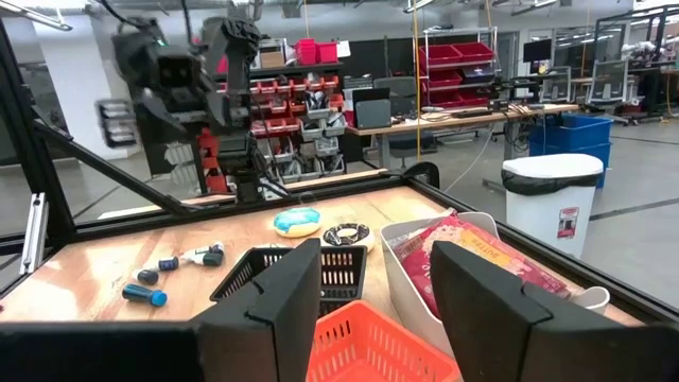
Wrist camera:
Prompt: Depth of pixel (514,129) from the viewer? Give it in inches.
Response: 110.8 inches

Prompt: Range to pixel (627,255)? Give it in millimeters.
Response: 1826 millimeters

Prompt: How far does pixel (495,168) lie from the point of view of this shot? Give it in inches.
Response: 137.4 inches

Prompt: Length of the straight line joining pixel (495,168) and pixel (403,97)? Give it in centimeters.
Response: 142.9 centimeters

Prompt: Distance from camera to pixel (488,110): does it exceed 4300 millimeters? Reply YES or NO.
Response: NO

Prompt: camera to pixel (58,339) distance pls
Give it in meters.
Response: 0.035 meters

